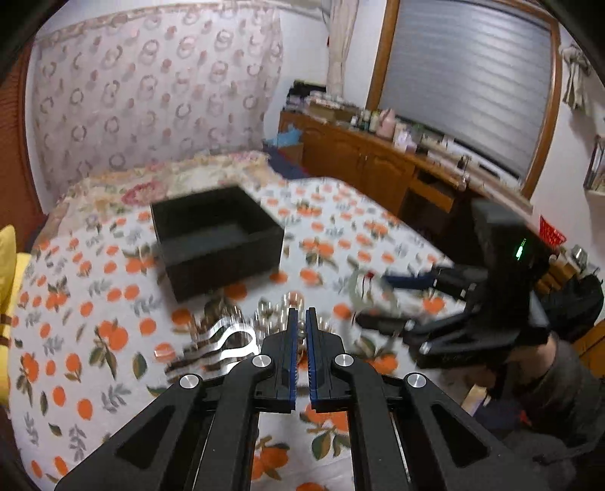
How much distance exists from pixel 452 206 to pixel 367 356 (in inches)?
28.18

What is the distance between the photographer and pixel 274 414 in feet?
0.51

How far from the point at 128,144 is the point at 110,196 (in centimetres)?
97.0

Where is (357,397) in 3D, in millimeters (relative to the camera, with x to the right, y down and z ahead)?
(17, 43, 60)

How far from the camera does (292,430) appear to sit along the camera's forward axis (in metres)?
0.14

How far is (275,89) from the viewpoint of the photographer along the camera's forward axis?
183.7 cm

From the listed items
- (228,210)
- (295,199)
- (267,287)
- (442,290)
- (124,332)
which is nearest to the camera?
(124,332)

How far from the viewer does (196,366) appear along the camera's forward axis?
166 millimetres

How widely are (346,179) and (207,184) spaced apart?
103.4 centimetres

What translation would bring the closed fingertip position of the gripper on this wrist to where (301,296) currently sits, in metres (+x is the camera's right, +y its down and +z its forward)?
(-0.001, 0.008, 0.124)

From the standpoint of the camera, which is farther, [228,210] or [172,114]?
[172,114]

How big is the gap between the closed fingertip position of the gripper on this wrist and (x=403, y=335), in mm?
86

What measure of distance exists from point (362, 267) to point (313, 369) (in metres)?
0.24

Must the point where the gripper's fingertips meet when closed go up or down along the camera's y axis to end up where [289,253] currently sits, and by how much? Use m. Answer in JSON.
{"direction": "up", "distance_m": 0.040}

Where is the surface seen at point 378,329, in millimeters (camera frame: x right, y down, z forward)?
(61, 58, 174)

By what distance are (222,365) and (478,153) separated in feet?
6.00

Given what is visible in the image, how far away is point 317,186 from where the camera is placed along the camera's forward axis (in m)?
0.49

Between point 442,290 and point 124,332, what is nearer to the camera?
point 124,332

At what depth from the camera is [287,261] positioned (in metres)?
0.29

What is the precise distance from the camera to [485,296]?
0.495 ft

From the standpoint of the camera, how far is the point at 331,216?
399 mm

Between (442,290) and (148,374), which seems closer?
(148,374)

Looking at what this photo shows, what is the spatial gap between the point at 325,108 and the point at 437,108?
0.90m

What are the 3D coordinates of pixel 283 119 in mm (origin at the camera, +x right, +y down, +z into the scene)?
(-195, -1391, 2044)

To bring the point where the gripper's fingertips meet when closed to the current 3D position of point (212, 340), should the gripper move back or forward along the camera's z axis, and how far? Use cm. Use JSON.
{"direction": "forward", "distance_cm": 5.3}

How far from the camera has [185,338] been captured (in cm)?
18.8

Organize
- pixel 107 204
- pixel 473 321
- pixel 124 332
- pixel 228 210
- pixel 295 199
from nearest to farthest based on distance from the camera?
pixel 473 321 < pixel 124 332 < pixel 228 210 < pixel 295 199 < pixel 107 204
